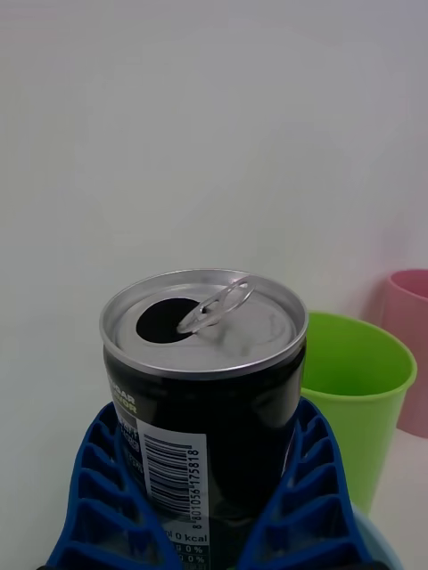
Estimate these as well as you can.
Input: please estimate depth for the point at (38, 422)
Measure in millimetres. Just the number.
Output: 304
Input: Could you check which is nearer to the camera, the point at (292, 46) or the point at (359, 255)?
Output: point at (292, 46)
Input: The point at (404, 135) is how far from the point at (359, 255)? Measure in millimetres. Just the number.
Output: 169
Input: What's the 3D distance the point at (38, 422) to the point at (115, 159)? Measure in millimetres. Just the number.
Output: 233
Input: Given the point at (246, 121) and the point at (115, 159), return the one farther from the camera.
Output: point at (246, 121)
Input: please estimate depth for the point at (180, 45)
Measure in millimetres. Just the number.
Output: 277
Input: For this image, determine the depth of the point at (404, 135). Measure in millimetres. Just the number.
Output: 467
